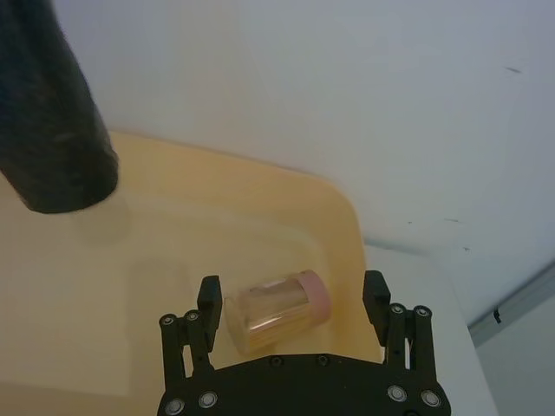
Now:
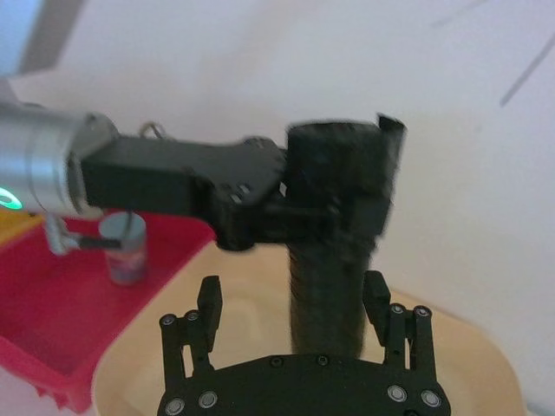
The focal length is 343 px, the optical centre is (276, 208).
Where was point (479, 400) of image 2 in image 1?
[331, 248]
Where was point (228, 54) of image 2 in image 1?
out of view
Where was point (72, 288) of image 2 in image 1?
out of view
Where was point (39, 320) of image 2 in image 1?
out of view
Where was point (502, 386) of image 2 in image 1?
[347, 227]
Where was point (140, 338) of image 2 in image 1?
out of view
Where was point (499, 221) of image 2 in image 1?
[327, 49]
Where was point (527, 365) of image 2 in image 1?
[372, 207]
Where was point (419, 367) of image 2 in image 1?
on the gripper
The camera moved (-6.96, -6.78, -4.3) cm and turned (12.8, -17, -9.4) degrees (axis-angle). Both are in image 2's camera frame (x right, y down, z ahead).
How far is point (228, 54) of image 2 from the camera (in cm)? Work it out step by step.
Match in image 1: out of view, so can't triangulate
Depth by eye ≈ 35.5 cm
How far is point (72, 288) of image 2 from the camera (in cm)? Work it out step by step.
Match in image 1: out of view, so can't triangulate
Depth by eye ≈ 40.2 cm
